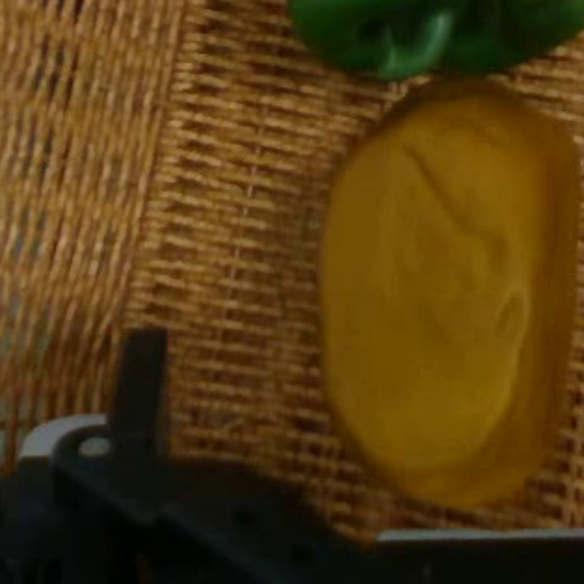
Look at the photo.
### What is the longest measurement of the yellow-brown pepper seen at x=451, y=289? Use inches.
~3.4 inches

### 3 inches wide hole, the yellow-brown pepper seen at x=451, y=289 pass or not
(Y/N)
Y

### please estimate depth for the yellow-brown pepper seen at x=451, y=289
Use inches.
~8.6 inches

